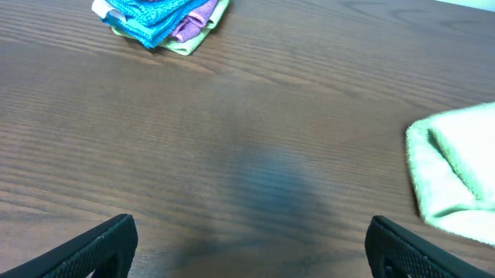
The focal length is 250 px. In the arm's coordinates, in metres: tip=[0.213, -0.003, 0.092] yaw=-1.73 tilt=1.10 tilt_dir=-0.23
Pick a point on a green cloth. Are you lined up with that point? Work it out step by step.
Green cloth: pixel (449, 138)
Where the gripper would land if lowered vertically: (225, 272)
Gap right in the picture ≈ 0.223 m
Gap up in the picture ≈ 0.127 m
Picture right, in the arm's axes = (cos(yaw), sin(yaw)) = (cos(-1.73), sin(-1.73)) = (-0.159, -0.987)
Picture up, in the arm's axes = (-sin(yaw), cos(yaw)) = (0.987, -0.159)
Move = gap right × picture right + gap up × picture up = 0.223 × (-0.159, -0.987) + 0.127 × (0.987, -0.159) = (0.090, -0.240) m
Goal = tip + move = (0.213, -0.003) + (0.090, -0.240) = (0.303, -0.243) m
Distance to move = √(0.090² + (-0.240)²) = 0.256 m
Lined up (within 0.02 m)? 0.256 ≥ 0.02, so no
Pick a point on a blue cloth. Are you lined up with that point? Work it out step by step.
Blue cloth: pixel (151, 34)
Where the gripper would land if lowered vertically: (225, 272)
Gap right in the picture ≈ -0.094 m
Gap up in the picture ≈ 0.213 m
Picture right, in the arm's axes = (cos(yaw), sin(yaw)) = (cos(-1.73), sin(-1.73)) = (-0.159, -0.987)
Picture up, in the arm's axes = (-sin(yaw), cos(yaw)) = (0.987, -0.159)
Move = gap right × picture right + gap up × picture up = -0.094 × (-0.159, -0.987) + 0.213 × (0.987, -0.159) = (0.225, 0.059) m
Goal = tip + move = (0.213, -0.003) + (0.225, 0.059) = (0.438, 0.056) m
Distance to move = √(0.225² + 0.059²) = 0.233 m
Lined up (within 0.02 m)? 0.233 ≥ 0.02, so no
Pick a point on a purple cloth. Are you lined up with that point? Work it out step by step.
Purple cloth: pixel (188, 29)
Where the gripper would land if lowered vertically: (225, 272)
Gap right in the picture ≈ -0.062 m
Gap up in the picture ≈ 0.249 m
Picture right, in the arm's axes = (cos(yaw), sin(yaw)) = (cos(-1.73), sin(-1.73)) = (-0.159, -0.987)
Picture up, in the arm's axes = (-sin(yaw), cos(yaw)) = (0.987, -0.159)
Move = gap right × picture right + gap up × picture up = -0.062 × (-0.159, -0.987) + 0.249 × (0.987, -0.159) = (0.256, 0.022) m
Goal = tip + move = (0.213, -0.003) + (0.256, 0.022) = (0.469, 0.019) m
Distance to move = √(0.256² + 0.022²) = 0.257 m
Lined up (within 0.02 m)? 0.257 ≥ 0.02, so no
